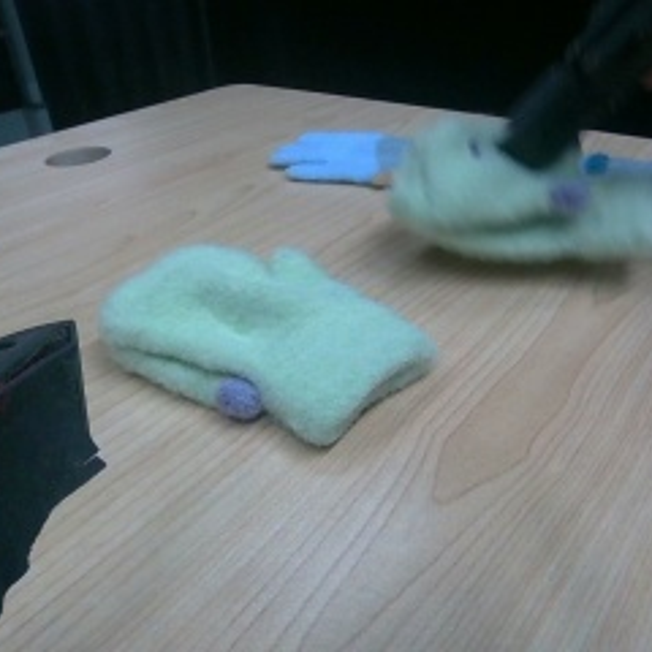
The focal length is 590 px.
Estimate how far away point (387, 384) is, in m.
0.194
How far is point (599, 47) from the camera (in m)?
0.219
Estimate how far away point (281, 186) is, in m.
0.375
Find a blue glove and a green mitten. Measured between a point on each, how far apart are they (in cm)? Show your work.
Blue glove: at (332, 156), depth ≈ 39.3 cm
Green mitten: at (234, 327), depth ≈ 21.0 cm
Offset in the image plane ≈ 12.0 cm
Depth offset = 39.3 − 21.0 = 18.3 cm
Total distance = √(offset in the image plane² + depth offset²) = √(12.0² + 18.3²) = 21.9 cm
